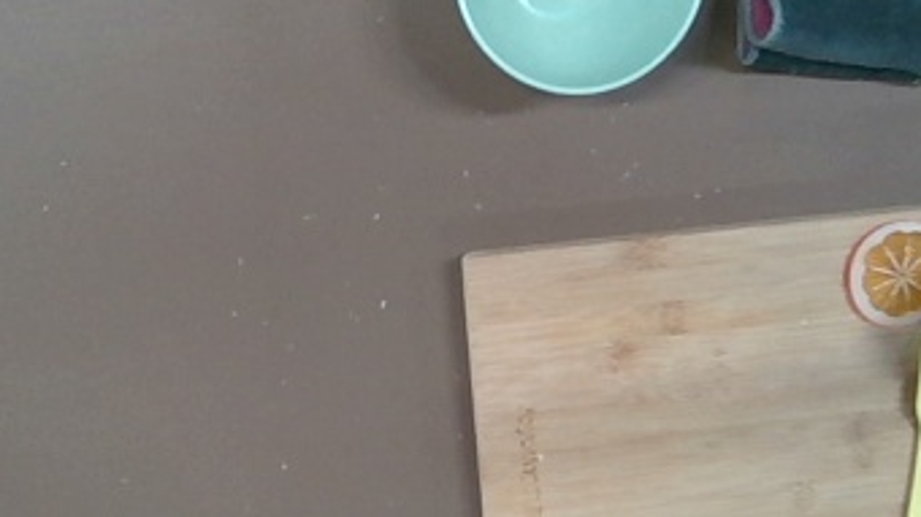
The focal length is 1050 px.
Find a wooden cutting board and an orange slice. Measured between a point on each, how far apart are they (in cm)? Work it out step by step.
Wooden cutting board: pixel (697, 434), depth ≈ 57.6 cm
Orange slice: pixel (900, 263), depth ≈ 55.6 cm
Difference across the image ≈ 13.9 cm
Depth difference = 57.6 − 55.6 = 2.0 cm
Total distance = √(difference across the image² + depth difference²) = √(13.9² + 2.0²) = 14.0 cm
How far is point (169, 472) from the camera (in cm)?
58.9
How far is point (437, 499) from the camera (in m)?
0.595
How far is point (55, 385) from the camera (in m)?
0.578
